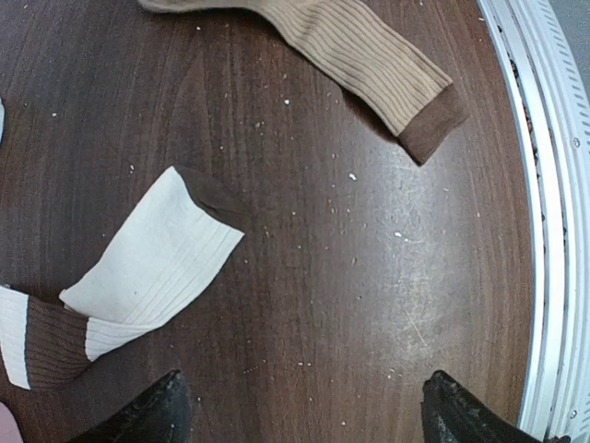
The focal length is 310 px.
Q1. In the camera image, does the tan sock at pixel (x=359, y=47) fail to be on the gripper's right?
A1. no

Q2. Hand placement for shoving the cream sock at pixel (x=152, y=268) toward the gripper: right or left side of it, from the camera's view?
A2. left

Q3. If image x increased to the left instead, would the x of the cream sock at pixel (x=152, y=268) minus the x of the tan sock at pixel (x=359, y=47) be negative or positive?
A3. positive

